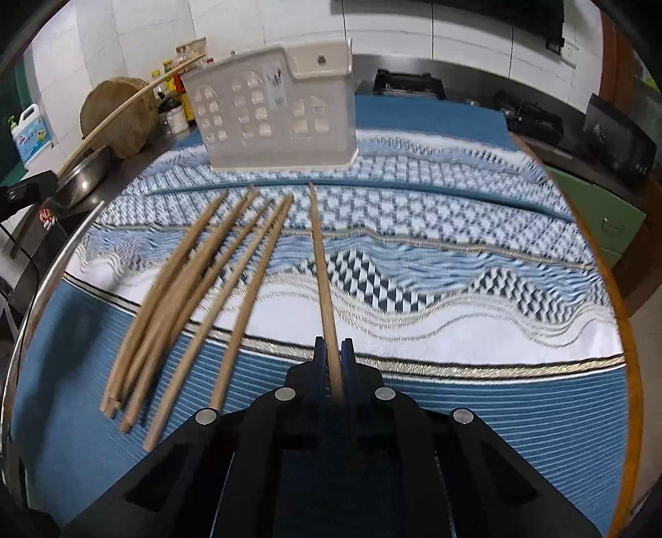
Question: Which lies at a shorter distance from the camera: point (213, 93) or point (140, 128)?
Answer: Point (213, 93)

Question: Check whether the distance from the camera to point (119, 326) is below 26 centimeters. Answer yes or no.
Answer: Yes

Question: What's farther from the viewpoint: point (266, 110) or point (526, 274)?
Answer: Point (266, 110)

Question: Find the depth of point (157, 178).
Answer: 32.0 centimeters

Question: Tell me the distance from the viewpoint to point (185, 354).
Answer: 14.4 centimeters

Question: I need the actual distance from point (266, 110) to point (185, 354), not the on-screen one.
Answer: 23.2 centimeters

